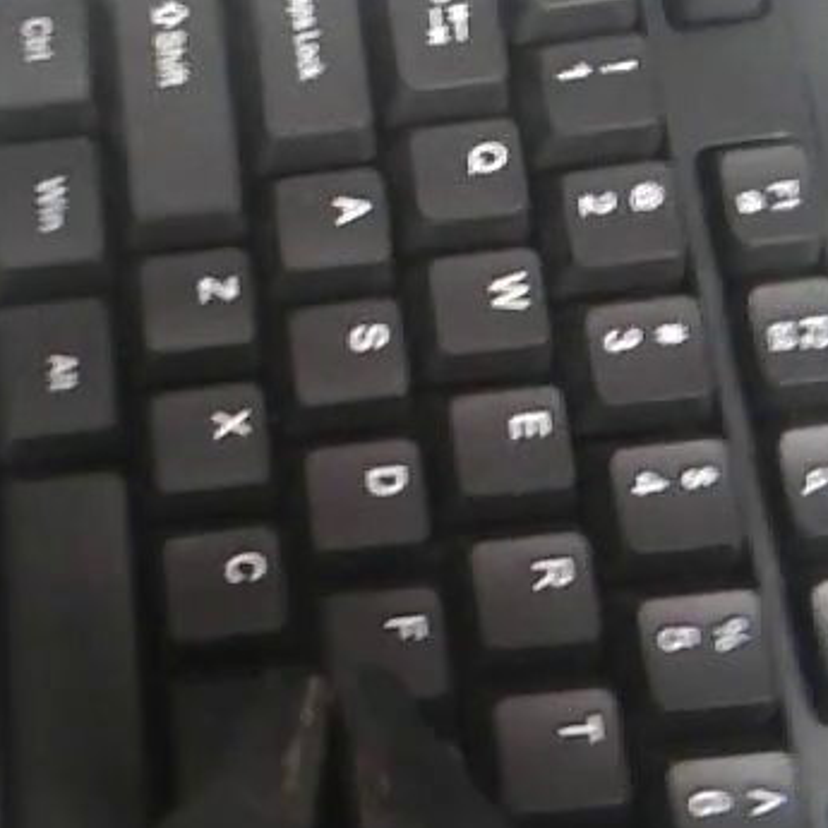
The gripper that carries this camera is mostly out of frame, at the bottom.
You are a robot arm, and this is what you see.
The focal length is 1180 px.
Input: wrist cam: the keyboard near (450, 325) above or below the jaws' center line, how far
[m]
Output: Up 0.040 meters
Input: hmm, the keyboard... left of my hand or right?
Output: Right
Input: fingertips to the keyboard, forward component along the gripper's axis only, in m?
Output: Roughly 0.048 meters
